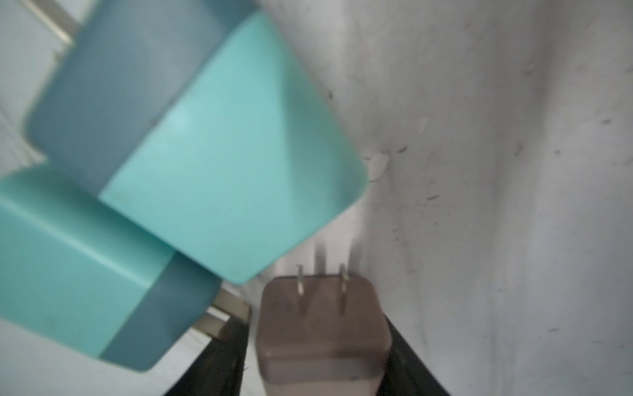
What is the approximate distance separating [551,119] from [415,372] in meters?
0.077

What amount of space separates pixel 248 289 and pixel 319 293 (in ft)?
0.094

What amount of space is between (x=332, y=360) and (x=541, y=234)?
87mm

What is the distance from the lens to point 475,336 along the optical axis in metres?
0.109

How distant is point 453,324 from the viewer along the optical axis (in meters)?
0.104

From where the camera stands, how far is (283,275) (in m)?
0.084

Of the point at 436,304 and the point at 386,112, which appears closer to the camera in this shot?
the point at 386,112

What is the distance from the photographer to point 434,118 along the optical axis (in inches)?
2.37

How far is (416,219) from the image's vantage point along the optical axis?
0.075m

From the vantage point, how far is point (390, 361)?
7.2cm

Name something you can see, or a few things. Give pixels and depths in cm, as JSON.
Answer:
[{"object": "pink plug", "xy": [322, 329], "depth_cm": 6.6}]

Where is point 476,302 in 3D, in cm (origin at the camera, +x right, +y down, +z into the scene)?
(7.4, 4.3, 9.7)

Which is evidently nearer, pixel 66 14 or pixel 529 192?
pixel 66 14

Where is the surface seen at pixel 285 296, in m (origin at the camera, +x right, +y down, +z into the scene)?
(-0.008, 0.031, 0.075)

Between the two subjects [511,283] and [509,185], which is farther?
[511,283]

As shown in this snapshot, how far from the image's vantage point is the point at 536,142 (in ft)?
0.213

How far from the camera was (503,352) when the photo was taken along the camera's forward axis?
4.60 inches

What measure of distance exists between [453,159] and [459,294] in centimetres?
6.0
